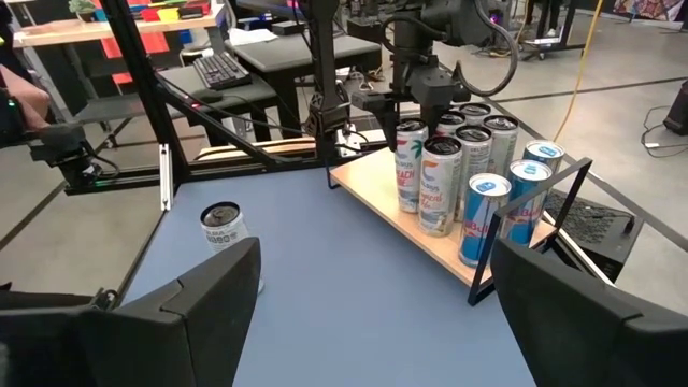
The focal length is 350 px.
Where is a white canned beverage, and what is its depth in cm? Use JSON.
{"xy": [412, 129], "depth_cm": 53.9}
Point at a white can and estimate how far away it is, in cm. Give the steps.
Location: (223, 225)
Endpoints: (206, 232), (242, 216)
Apparent size = √((242 - 206)² + (232 - 216)²) = 39 px
Real size ≈ 5.1 cm
Depth = focal length · real size / apparent size = 350 · 5.1 / 39 = 45.8 cm
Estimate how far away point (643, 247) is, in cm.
168.4
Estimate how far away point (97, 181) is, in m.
0.835
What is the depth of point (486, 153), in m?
0.516
